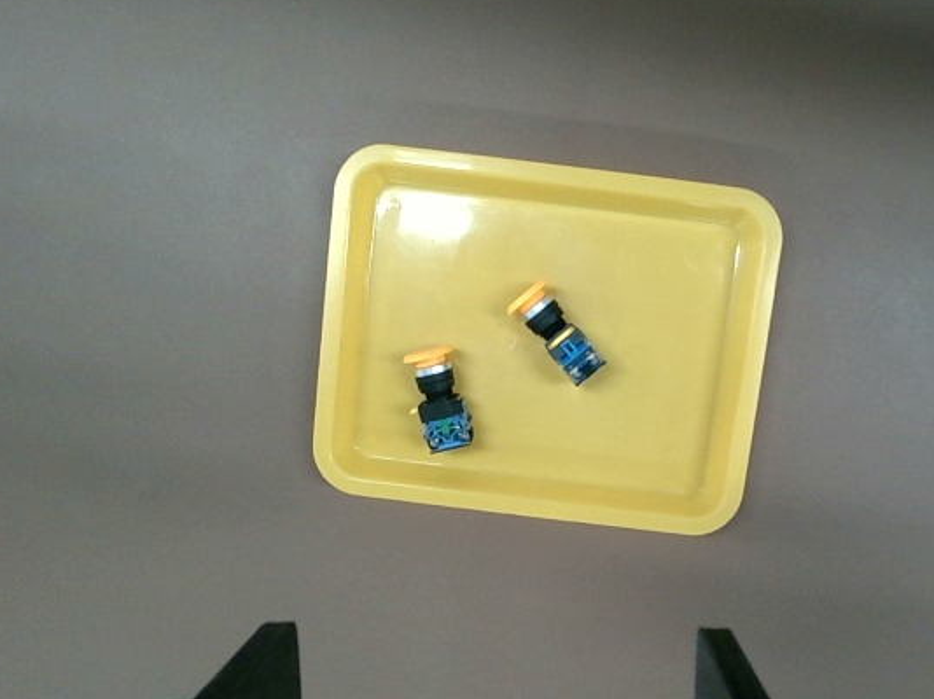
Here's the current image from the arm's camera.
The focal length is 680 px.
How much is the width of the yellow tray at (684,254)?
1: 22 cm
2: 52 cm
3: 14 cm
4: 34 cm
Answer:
4
